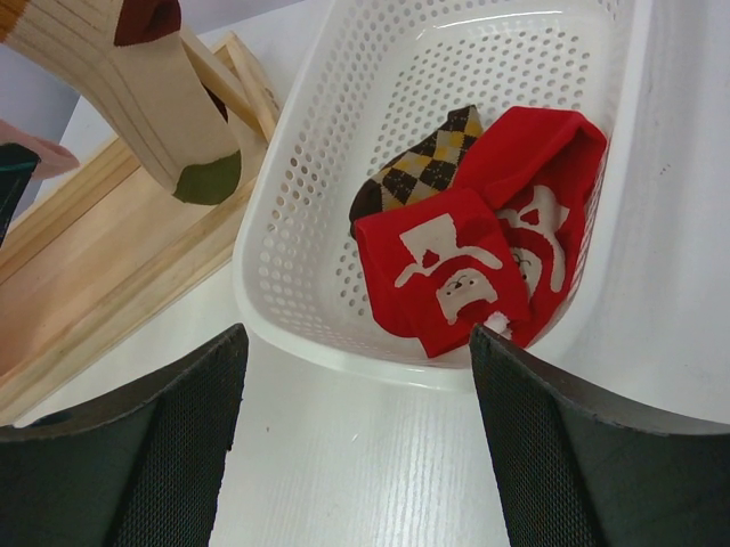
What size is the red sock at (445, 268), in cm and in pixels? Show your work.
Physical size ≈ 10.6 cm
Edge pixels: (370, 298), (507, 244)
Size in pixels = √((507 - 370)² + (298 - 244)²) = 147 px
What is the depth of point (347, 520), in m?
0.305
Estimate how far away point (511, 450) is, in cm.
10.8
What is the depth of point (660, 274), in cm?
27.2
